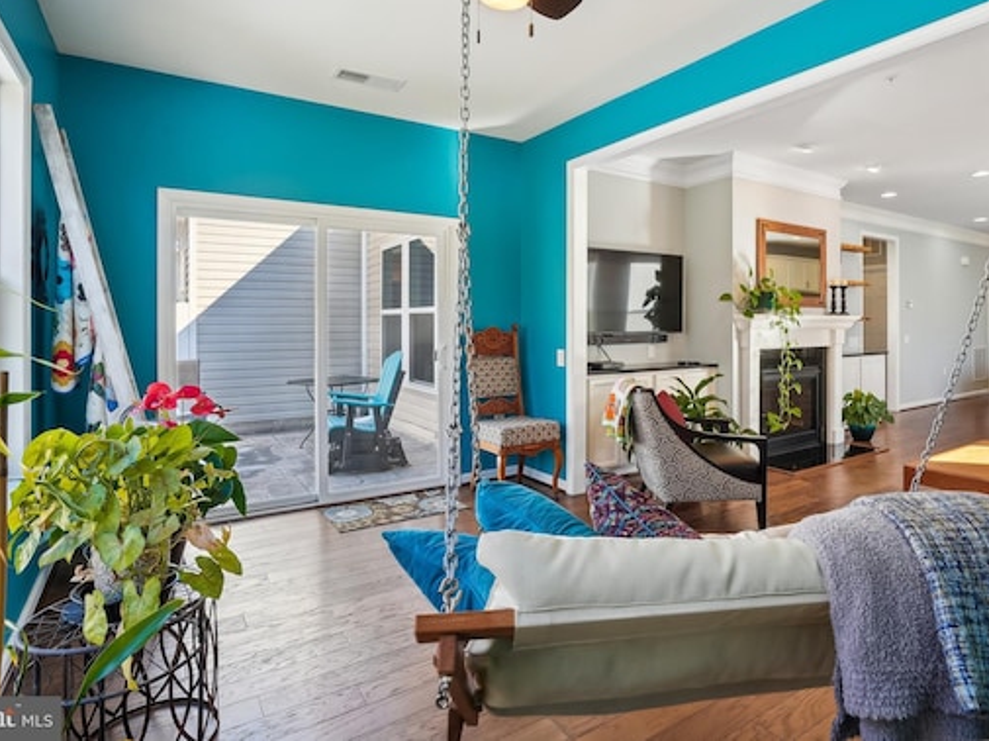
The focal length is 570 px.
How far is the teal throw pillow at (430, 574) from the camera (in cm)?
134.0
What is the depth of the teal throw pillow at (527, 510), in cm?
149.3
